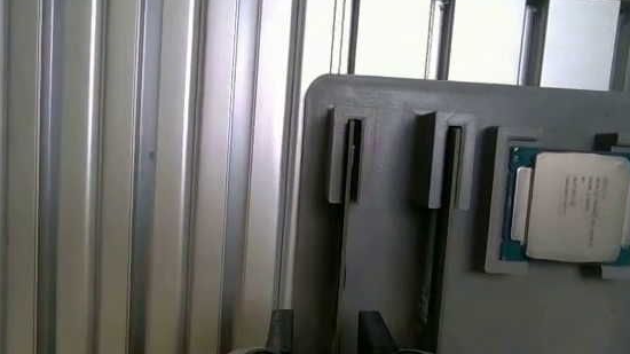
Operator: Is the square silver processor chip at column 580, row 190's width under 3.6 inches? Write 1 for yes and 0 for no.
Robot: 1
